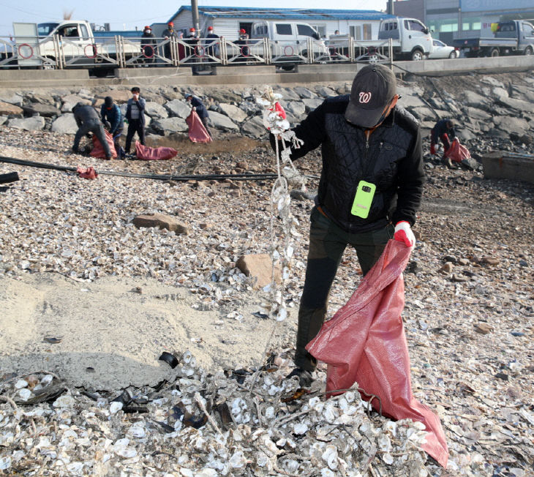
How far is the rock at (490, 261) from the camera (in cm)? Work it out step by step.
Opposite edges: (480, 260), (499, 262)
Physical size ≈ 22.7 cm
Size in the image = sqrt((499 - 480)^2 + (262 - 260)^2) = 19 px
Focal length ≈ 530 px
Depth = focal length * physical size / size in the image = 530 * 22.7 / 19 = 633.2 cm
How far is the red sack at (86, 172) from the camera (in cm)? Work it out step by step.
Opposite edges: (76, 173), (97, 173)
Physical size ≈ 32.5 cm
Size in the image = 97 - 76 = 21 px
Depth = focal length * physical size / size in the image = 530 * 32.5 / 21 = 820.2 cm
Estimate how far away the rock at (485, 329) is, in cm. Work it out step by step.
Opposite edges: (474, 325), (493, 330)
Physical size ≈ 16.7 cm
Size in the image = sqrt((493 - 474)^2 + (330 - 325)^2) = 20 px
Depth = focal length * physical size / size in the image = 530 * 16.7 / 20 = 442.6 cm
